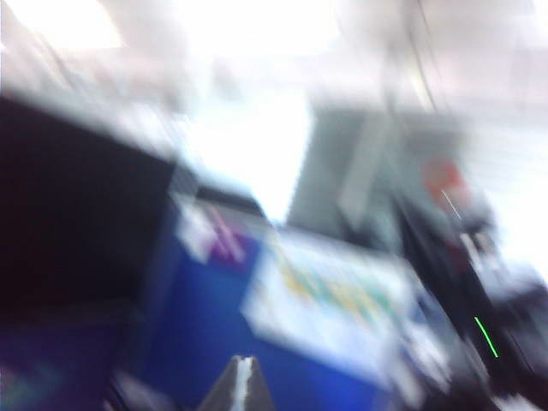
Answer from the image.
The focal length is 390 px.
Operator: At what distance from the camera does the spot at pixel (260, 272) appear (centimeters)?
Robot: Depth: 84.6 cm.
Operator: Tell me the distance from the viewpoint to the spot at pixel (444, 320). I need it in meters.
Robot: 0.455 m.
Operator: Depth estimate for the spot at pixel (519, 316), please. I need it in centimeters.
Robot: I'd estimate 43.6 cm.
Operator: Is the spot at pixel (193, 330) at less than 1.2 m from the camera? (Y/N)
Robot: Y.
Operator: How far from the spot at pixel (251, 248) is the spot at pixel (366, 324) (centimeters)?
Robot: Around 29.1 cm.
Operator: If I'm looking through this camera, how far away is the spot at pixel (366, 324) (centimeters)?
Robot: It's roughly 73.9 cm from the lens.
